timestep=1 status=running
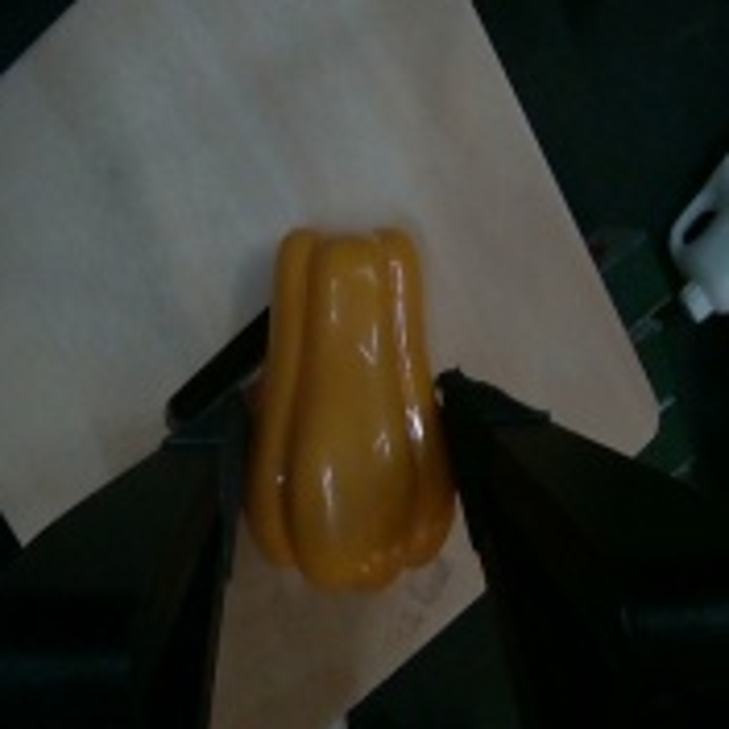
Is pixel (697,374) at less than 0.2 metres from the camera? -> no
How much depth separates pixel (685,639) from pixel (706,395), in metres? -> 0.216
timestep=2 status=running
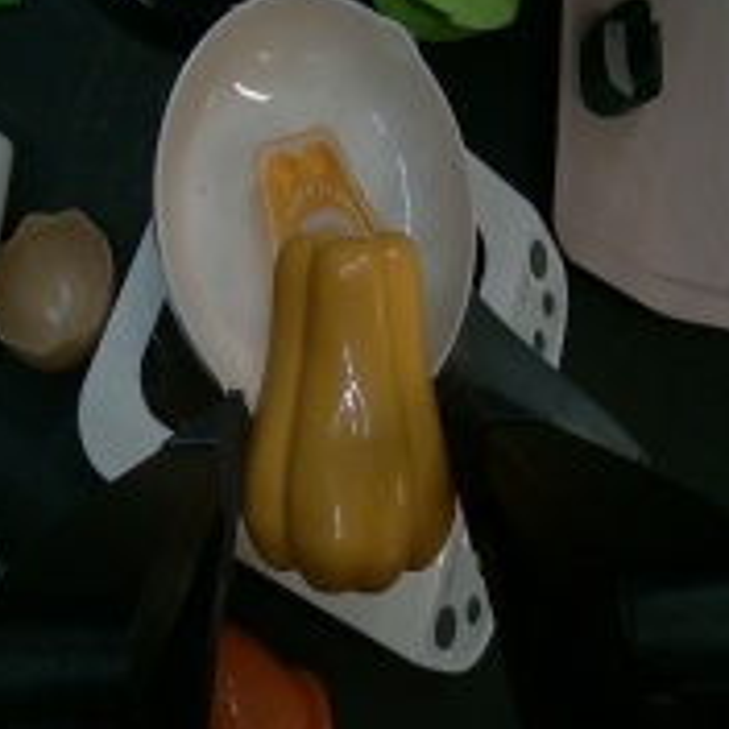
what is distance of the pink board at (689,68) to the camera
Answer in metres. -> 0.405
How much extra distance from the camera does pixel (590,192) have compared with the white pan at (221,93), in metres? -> 0.130
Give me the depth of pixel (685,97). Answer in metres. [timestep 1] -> 0.274
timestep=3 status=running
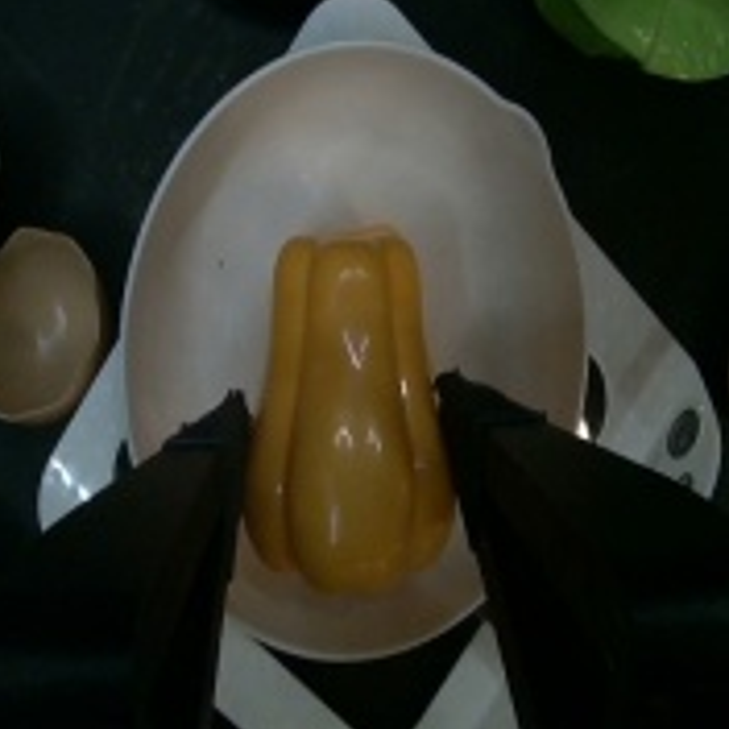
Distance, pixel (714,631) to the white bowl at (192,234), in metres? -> 0.133
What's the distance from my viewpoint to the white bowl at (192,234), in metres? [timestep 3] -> 0.168
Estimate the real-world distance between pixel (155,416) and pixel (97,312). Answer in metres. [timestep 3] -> 0.035
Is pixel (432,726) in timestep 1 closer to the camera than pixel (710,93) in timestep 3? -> no
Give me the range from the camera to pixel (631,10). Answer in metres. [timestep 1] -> 0.267
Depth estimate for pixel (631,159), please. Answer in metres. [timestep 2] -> 0.377
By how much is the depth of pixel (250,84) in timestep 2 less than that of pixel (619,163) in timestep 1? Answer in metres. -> 0.041
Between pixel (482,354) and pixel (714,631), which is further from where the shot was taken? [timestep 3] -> pixel (482,354)
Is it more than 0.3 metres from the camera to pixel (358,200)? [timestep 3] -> no
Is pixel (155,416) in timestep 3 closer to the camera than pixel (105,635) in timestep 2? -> no
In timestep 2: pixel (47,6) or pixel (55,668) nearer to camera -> pixel (55,668)
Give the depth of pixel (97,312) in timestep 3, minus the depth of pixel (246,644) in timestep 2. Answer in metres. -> -0.059
